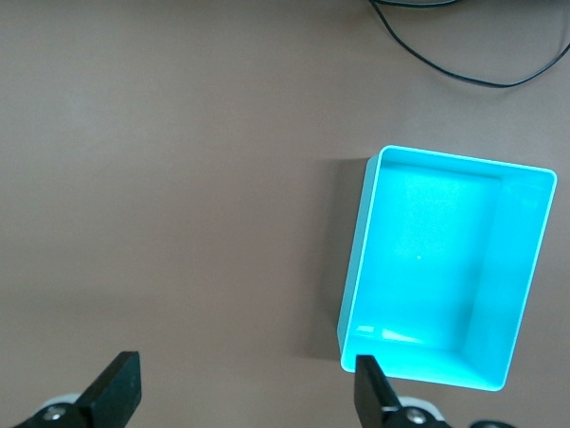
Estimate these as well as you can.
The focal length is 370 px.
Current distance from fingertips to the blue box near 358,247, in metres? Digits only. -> 0.394
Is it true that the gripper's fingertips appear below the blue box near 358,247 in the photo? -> yes
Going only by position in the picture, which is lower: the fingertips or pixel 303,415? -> pixel 303,415
